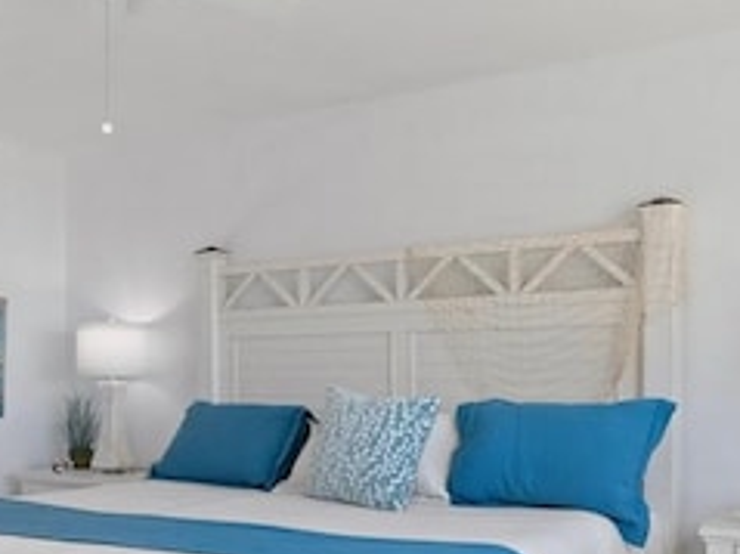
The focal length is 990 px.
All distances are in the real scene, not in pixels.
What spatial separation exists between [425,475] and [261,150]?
2.05m

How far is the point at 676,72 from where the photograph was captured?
399 cm

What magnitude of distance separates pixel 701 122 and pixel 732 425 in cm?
112

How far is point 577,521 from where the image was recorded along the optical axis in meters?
3.06

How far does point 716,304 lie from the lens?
383 cm

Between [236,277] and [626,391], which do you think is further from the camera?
[236,277]

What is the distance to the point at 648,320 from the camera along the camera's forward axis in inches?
152

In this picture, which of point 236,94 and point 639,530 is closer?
point 639,530

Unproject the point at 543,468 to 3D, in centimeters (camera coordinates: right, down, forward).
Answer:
(56, 65, 334)

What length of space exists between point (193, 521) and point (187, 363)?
220 cm

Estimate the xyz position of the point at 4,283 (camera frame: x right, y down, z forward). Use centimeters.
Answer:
(-196, 3, 509)

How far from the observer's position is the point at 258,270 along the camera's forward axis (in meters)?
4.76

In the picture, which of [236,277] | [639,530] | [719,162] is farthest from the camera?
[236,277]

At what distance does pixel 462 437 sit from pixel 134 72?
2.01 metres

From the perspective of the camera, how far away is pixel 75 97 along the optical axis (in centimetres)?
443

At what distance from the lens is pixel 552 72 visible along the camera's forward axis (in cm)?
422

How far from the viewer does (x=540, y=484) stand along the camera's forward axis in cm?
333

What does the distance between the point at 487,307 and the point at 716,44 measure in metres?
1.25

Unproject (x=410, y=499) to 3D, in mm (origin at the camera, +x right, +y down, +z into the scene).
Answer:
(131, 768, 3369)

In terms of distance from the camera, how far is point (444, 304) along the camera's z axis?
425 centimetres

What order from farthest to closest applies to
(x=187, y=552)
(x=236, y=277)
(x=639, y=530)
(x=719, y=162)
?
(x=236, y=277)
(x=719, y=162)
(x=639, y=530)
(x=187, y=552)

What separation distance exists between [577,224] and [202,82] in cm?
166

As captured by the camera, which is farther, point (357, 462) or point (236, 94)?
point (236, 94)
